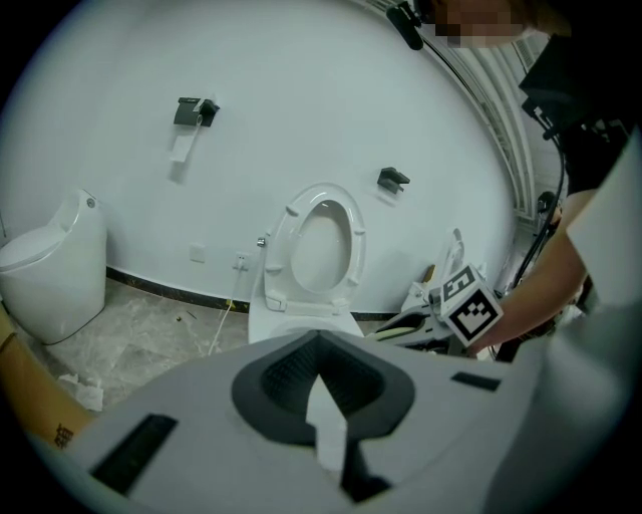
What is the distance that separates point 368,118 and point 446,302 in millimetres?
1034

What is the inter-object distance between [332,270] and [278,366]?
50.9 centimetres

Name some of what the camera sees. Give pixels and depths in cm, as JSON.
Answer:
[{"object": "toilet", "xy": [302, 322], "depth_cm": 48.9}]

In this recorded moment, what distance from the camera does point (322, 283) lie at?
1.845 feet

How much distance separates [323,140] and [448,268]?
1080 millimetres

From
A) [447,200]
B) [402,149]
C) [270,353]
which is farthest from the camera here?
[447,200]

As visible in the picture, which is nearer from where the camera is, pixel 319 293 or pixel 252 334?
pixel 252 334

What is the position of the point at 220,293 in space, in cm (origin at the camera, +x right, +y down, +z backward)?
(-60.7, 22.3, -81.2)

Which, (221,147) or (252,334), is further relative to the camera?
(221,147)

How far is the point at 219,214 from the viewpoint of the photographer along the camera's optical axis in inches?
26.51

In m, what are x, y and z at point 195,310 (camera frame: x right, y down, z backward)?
(-0.753, 0.324, -0.733)

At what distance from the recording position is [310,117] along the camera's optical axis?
0.621m

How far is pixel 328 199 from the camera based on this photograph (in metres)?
0.485

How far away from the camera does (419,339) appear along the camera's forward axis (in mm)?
179

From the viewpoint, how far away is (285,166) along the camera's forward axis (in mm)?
685

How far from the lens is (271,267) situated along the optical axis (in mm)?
438

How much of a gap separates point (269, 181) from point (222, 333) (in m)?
0.841

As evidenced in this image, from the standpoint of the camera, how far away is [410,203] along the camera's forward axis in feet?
3.174
